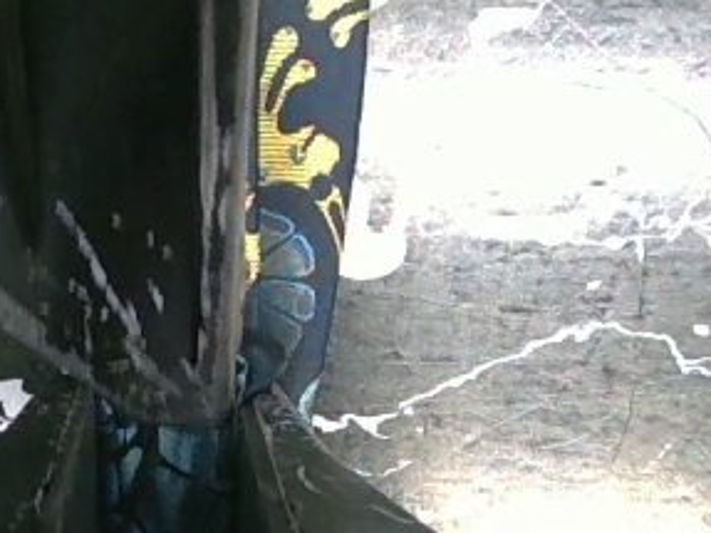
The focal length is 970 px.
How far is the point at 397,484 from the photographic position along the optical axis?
99 mm

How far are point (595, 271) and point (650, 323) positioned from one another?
0.012 metres

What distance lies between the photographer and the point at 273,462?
12.8 cm

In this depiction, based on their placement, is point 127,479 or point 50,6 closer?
point 50,6

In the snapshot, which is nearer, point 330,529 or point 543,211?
point 330,529

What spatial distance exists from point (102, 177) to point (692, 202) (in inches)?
4.07

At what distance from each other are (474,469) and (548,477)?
1.2 centimetres

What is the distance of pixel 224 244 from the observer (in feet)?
0.335

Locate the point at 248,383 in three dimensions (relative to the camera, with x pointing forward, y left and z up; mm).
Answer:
(153, 17, -18)

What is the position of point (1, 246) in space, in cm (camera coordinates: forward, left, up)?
(10.3, 3.9, 0.2)

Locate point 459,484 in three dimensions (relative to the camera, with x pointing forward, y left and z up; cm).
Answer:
(16.5, -1.7, -3.6)

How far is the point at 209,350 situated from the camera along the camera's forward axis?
0.115 meters

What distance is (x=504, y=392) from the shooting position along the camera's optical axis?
164 mm

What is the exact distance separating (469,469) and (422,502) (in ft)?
0.237

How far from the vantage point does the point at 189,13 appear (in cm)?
8.4

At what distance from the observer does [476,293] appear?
16.2 cm

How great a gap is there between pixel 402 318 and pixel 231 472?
3.7cm

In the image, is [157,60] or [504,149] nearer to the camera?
[157,60]

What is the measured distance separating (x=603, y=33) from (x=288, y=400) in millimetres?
76

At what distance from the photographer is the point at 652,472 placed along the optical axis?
0.168 meters

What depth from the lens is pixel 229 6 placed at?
76mm
